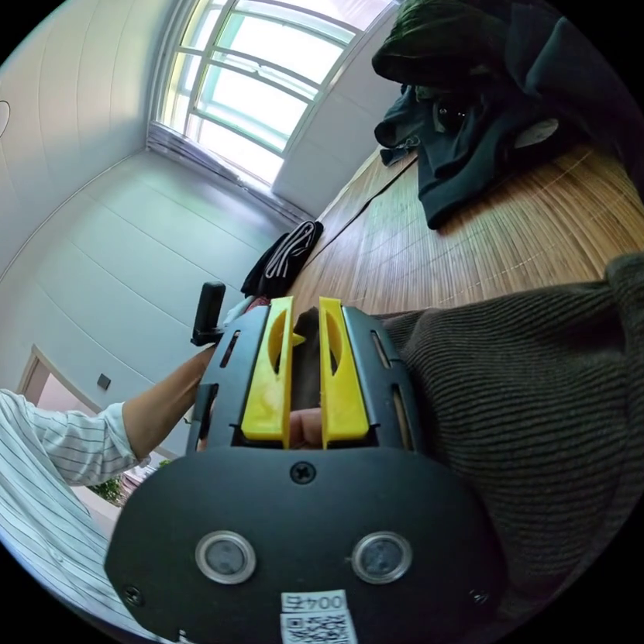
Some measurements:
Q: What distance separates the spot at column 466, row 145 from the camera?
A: 0.17 m.
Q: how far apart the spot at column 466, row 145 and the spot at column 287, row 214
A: 2.47 m.
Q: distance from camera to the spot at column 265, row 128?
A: 1.69 m.
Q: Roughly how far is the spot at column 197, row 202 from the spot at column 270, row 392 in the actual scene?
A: 2.75 m.
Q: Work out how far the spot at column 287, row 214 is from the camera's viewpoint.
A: 2.33 m.
